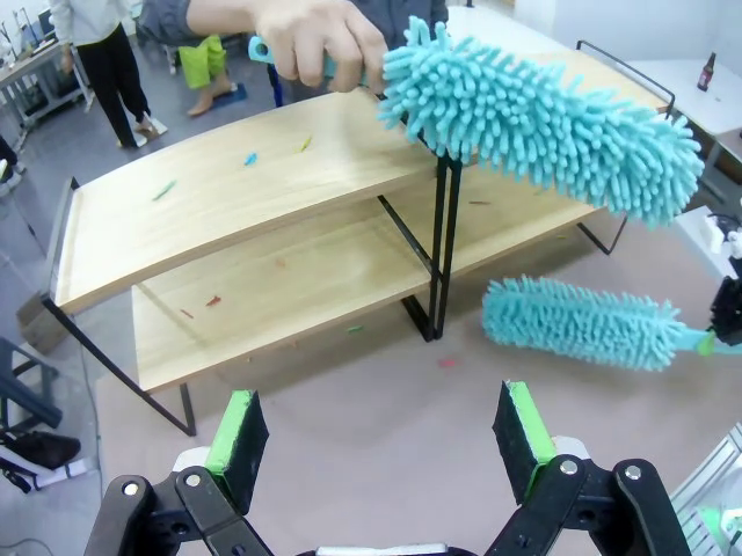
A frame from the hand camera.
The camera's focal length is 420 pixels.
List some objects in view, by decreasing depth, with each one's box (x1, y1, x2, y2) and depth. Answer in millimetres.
- cardboard box: [16, 295, 68, 354], 1468 mm
- brown glass bottle: [697, 52, 716, 92], 1347 mm
- green paper scrap: [697, 330, 715, 357], 434 mm

